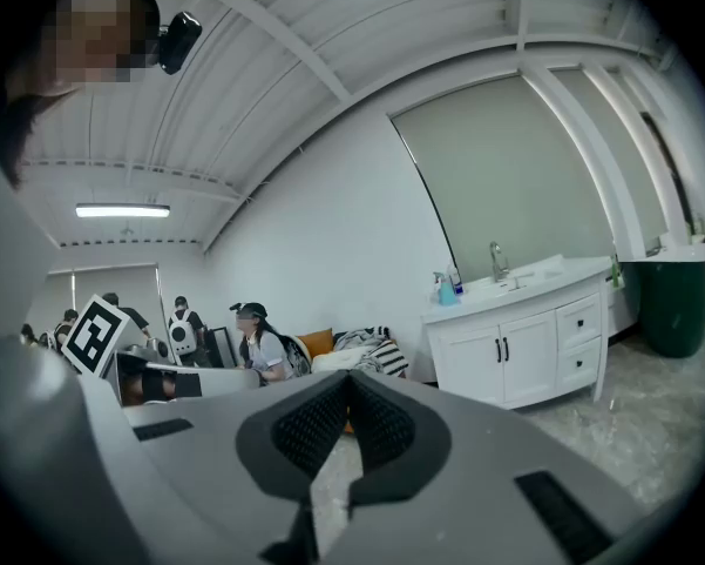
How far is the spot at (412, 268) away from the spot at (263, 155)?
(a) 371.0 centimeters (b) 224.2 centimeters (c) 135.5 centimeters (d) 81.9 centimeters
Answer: (b) 224.2 centimeters
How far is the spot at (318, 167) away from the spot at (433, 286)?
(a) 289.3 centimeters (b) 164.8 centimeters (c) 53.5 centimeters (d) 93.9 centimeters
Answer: (b) 164.8 centimeters
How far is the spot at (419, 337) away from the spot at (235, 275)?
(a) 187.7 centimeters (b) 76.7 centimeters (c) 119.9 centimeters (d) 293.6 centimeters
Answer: (d) 293.6 centimeters
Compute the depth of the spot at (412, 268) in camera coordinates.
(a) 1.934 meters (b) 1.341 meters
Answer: (b) 1.341 meters
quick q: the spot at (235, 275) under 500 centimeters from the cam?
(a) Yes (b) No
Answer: (a) Yes
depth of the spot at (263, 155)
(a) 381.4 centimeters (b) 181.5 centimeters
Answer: (b) 181.5 centimeters
